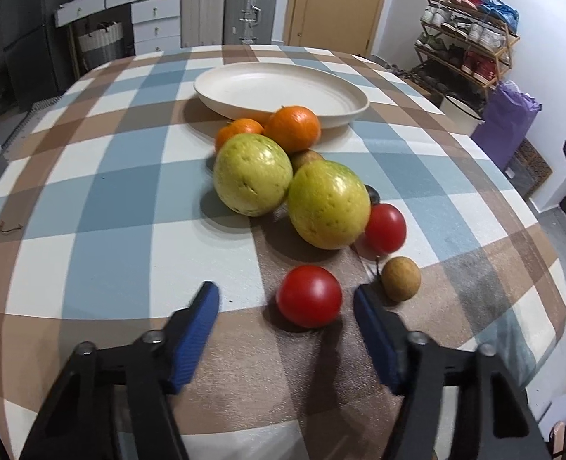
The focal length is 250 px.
Estimate how far from the lens point x=242, y=205 is.
A) 0.04 m
B) 0.17 m
C) 0.36 m
D) 0.08 m
=> B
Determine whether point x=189, y=223 is positioned farther from the camera than point x=330, y=33.
A) No
B) Yes
=> A
At what distance from the camera does point x=467, y=123 appear?
A) 0.50 m
B) 1.08 m
C) 0.23 m
=> B
